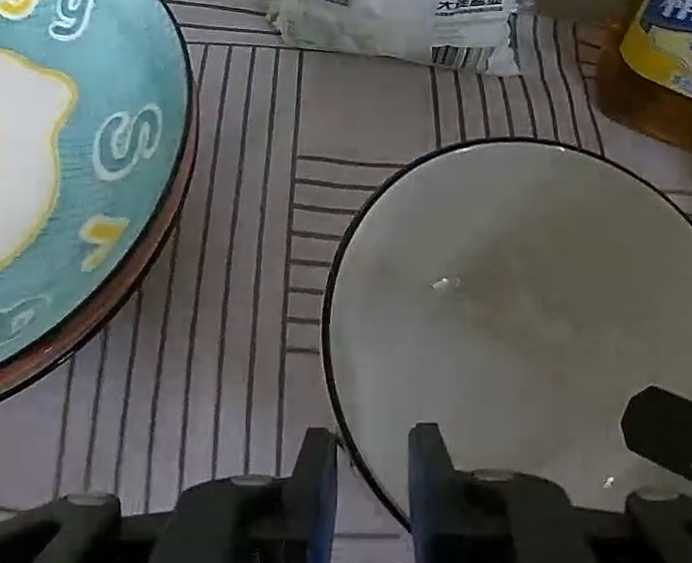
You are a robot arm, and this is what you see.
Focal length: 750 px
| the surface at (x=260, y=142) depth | 0.277 m. |
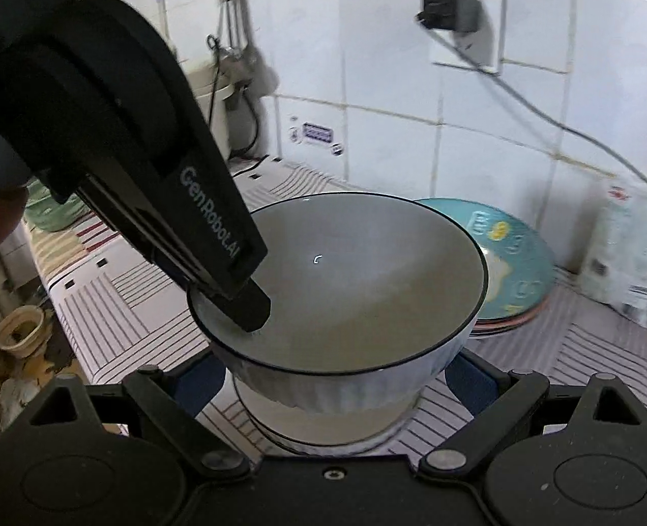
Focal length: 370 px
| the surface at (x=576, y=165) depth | 0.327 m. |
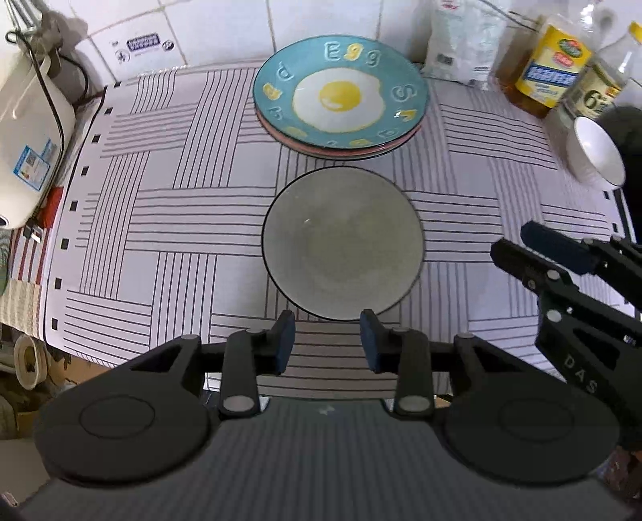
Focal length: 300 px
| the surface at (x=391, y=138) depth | 0.270 m. |
